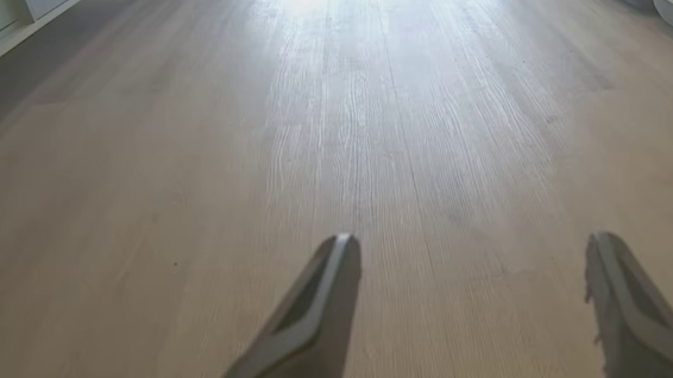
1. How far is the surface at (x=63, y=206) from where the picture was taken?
~1177 mm
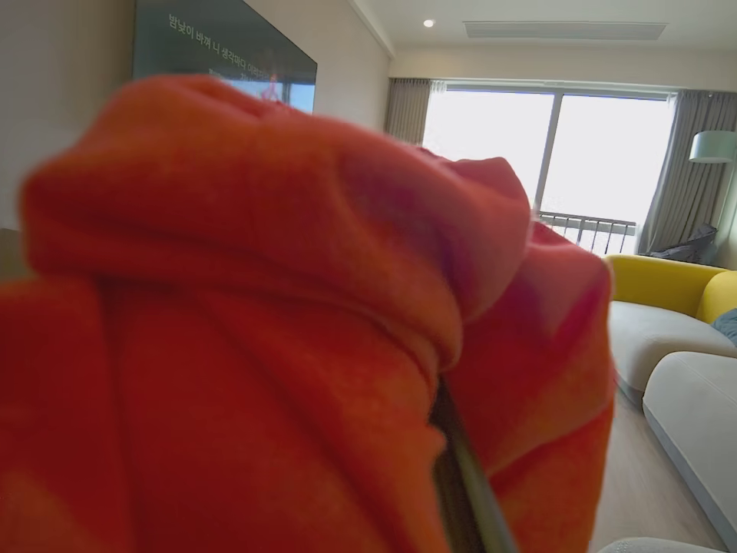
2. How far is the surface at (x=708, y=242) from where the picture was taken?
~2447 mm
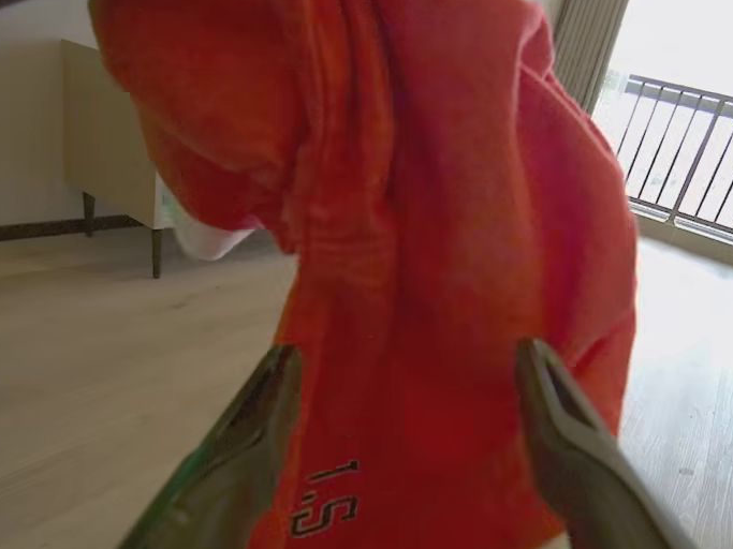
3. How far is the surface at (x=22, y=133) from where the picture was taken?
~1334 mm
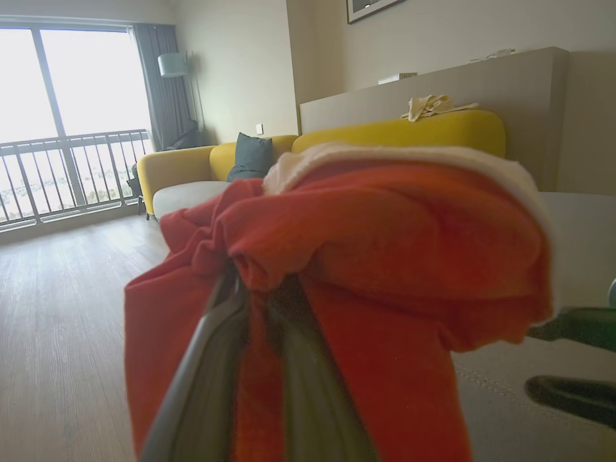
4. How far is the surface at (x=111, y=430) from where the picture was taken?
~717 mm
